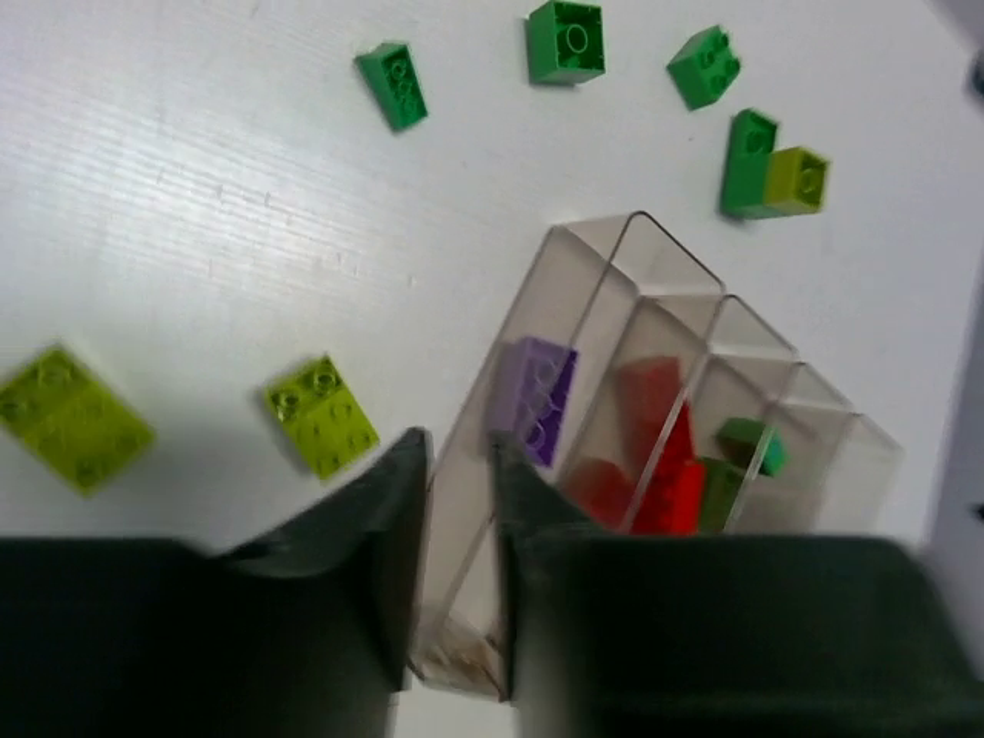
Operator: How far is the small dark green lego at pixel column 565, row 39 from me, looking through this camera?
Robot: 293 millimeters from the camera.
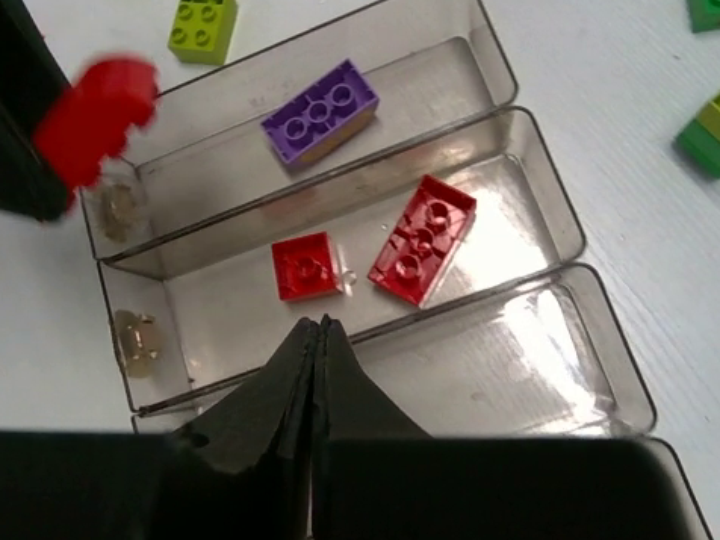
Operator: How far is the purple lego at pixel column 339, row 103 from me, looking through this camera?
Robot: 333 millimeters from the camera.
